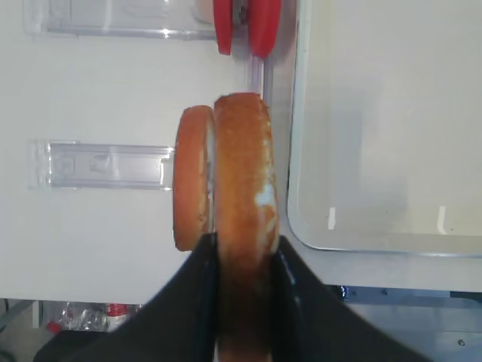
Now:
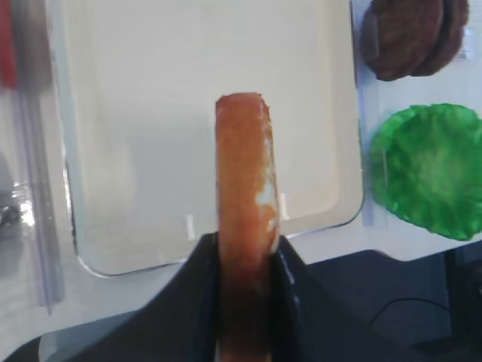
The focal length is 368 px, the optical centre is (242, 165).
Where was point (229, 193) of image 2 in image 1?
moved
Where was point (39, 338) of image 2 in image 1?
hidden
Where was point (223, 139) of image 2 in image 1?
moved
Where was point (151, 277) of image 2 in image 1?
[347, 256]
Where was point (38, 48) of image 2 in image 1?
[284, 18]
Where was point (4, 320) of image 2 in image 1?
hidden
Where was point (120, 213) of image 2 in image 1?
[329, 187]
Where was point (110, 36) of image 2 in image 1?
[352, 7]
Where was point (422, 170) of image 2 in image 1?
out of view
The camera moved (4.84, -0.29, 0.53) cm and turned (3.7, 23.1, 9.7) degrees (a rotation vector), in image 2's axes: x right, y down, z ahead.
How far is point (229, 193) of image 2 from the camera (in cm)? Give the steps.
Match in image 1: it moved, so can't triangulate
Depth: about 9.5 cm
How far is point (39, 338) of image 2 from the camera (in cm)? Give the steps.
Match in image 1: hidden, so can't triangulate
Depth: about 26.8 cm
